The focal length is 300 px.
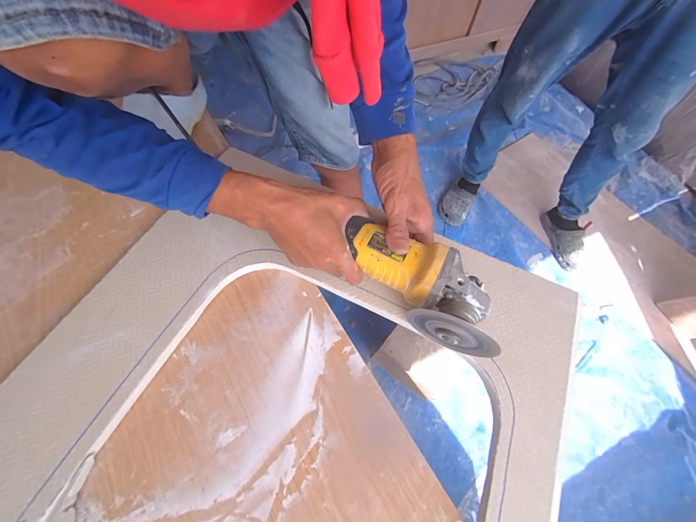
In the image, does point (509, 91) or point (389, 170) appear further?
point (509, 91)

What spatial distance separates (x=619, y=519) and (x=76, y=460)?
4.283 ft

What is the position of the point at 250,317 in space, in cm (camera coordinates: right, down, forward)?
(-12.9, 7.5, 39.8)

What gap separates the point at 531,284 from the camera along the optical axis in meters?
0.425

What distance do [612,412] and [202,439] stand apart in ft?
4.002

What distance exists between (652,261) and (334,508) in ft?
5.175

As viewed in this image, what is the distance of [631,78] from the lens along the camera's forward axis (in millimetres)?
710

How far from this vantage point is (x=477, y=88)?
1667 millimetres

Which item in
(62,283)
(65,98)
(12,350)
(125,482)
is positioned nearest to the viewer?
(65,98)

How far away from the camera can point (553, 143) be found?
1506 mm

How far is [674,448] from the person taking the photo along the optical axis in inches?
36.86

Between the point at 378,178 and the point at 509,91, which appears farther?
the point at 509,91

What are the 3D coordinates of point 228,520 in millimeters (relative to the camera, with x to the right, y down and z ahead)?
(-121, 262, 303)

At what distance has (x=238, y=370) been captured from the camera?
36.6 centimetres

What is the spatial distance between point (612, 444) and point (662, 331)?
505mm

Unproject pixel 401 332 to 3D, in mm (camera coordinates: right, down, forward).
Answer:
(148, 197, 820)

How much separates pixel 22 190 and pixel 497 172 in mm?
1563

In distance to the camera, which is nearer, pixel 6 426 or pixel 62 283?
pixel 6 426

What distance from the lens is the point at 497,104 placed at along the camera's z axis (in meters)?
0.908

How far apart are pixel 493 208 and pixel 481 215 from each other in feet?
0.254

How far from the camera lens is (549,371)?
1.212 ft

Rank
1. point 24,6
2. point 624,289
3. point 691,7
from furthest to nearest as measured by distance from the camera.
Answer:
1. point 624,289
2. point 691,7
3. point 24,6

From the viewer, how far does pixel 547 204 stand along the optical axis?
1323 millimetres
